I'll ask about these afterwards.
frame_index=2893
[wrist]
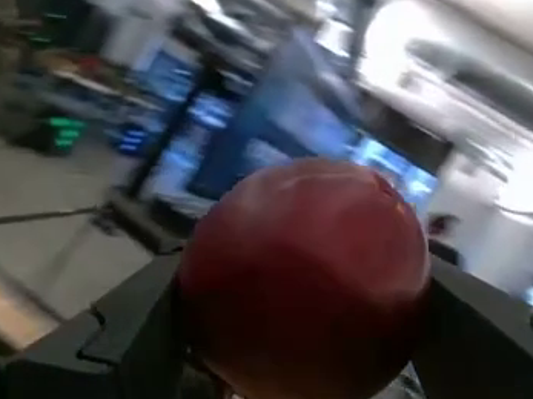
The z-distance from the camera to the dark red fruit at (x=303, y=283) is 8.1 cm.
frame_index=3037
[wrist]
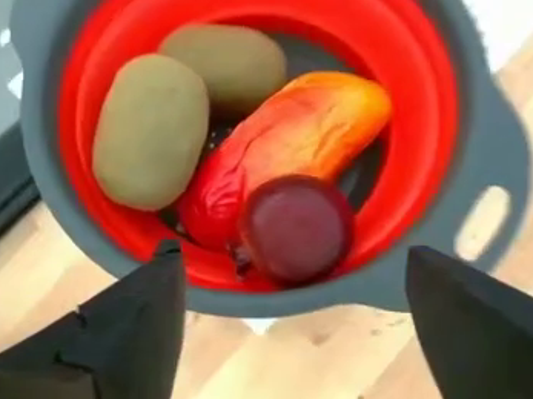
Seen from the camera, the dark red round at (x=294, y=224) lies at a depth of 18.7 cm.
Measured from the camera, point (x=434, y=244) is 18.9 cm away.
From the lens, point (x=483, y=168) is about 19.8 cm away.
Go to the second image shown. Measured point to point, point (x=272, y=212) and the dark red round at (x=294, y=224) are 0.9 cm apart.
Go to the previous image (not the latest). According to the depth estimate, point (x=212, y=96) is 114.0 cm from the camera.
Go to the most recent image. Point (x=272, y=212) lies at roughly 18.8 cm from the camera.
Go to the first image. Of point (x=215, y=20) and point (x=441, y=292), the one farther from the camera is point (x=215, y=20).
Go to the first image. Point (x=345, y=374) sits 8.3 cm from the camera.
